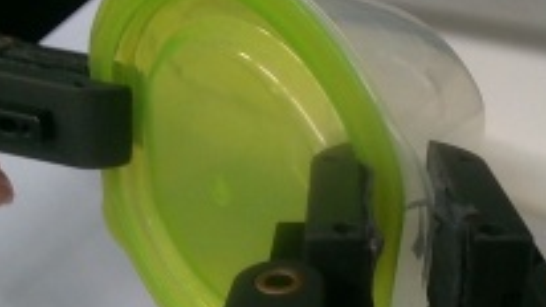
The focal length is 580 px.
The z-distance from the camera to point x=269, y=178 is 131 millimeters.
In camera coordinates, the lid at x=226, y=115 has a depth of 135 millimeters.
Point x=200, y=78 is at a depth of 138 millimeters.
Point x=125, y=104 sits 148 millimeters from the camera.
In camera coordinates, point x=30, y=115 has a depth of 154 millimeters.
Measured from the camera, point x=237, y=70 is 127 millimeters away.
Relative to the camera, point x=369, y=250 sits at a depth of 75 millimeters.
